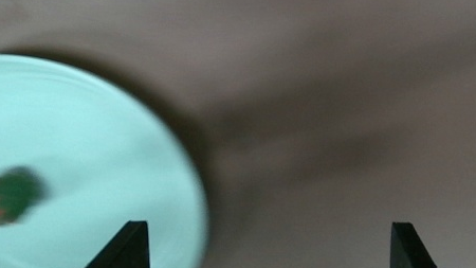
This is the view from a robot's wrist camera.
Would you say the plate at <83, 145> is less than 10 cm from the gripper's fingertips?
No.
